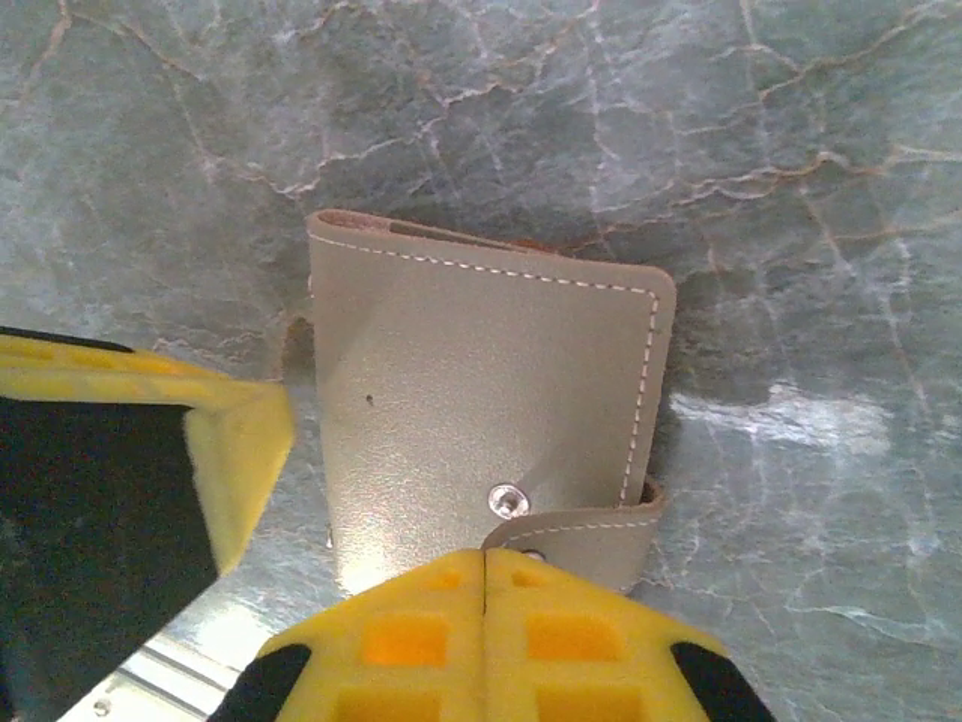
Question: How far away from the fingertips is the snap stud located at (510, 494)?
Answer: approx. 0.026 meters

